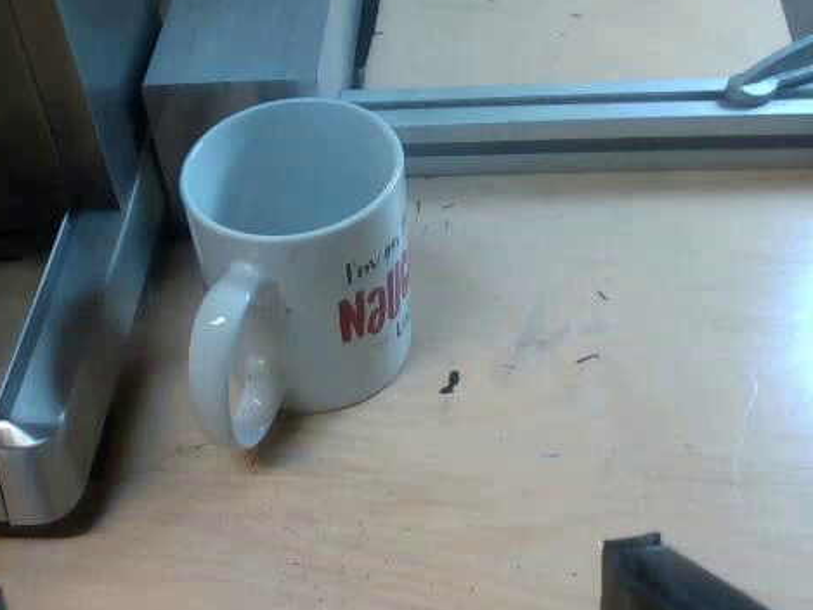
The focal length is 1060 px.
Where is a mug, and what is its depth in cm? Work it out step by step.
Location: (295, 184)
Edges: (289, 101), (303, 411)
Apparent span = √((303 − 289)² + (411 − 101)²) = 310 px
True span ≈ 12.0 cm
Distance from the camera = focal length × true span / apparent span = 1060 × 12.0 / 310 = 41.0 cm
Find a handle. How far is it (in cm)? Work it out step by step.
Location: (241, 311)
Edges: (236, 262), (236, 446)
Apparent span = 446 − 262 = 184 px
True span ≈ 6.7 cm
Distance from the camera = focal length × true span / apparent span = 1060 × 6.7 / 184 = 38.6 cm
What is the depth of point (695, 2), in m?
0.575
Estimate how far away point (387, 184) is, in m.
0.365
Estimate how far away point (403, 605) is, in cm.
36.9
